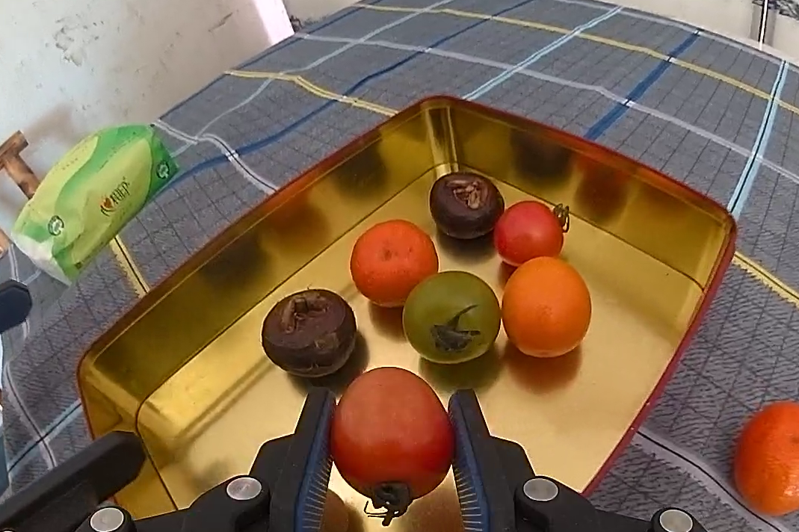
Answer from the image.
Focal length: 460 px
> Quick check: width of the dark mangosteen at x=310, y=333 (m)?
It measures about 0.040 metres.
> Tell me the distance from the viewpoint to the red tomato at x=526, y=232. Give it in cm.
About 19.2 centimetres.
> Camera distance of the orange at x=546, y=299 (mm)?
About 161 millimetres.
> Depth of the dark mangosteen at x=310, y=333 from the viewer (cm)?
18.4 centimetres.
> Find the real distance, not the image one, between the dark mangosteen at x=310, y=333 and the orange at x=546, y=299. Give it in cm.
Approximately 9.3 centimetres.
